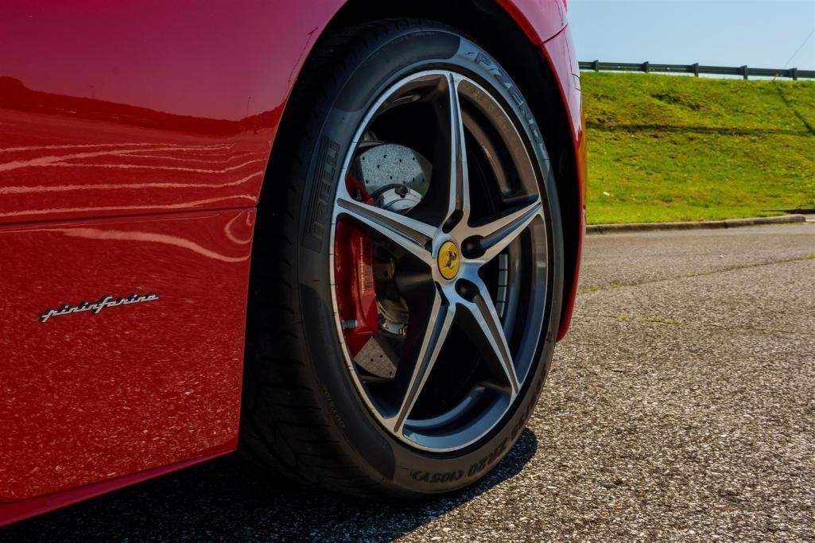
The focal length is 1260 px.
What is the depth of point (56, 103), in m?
1.481
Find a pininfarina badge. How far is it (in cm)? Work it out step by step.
Position in the image: (97, 305)
Edge pixels: (40, 316), (157, 296)
Span in the image = √((157 − 40)² + (316 − 296)²) = 119 px
True span ≈ 14.7 cm
Depth = focal length × true span / span in the image = 1260 × 14.7 / 119 = 155.6 cm
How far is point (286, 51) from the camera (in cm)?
172.2
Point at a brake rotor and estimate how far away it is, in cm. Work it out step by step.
Position in the image: (370, 264)
Edge pixels: (366, 378), (387, 144)
Span in the image = √((387 − 366)² + (378 − 144)²) = 235 px
True span ≈ 39.6 cm
Depth = focal length × true span / span in the image = 1260 × 39.6 / 235 = 212.3 cm
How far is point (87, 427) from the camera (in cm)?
157.7
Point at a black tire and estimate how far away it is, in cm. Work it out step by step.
Position in the image: (299, 286)
Edge pixels: (338, 488), (378, 22)
Span in the image = √((378 − 338)² + (488 − 22)²) = 468 px
True span ≈ 67.0 cm
Depth = focal length × true span / span in the image = 1260 × 67.0 / 468 = 180.4 cm
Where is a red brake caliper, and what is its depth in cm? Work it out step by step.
Position in the image: (355, 277)
Edge pixels: (349, 174), (355, 355)
Span in the image = √((355 − 349)² + (355 − 174)²) = 181 px
True span ≈ 28.0 cm
Depth = focal length × true span / span in the image = 1260 × 28.0 / 181 = 194.9 cm
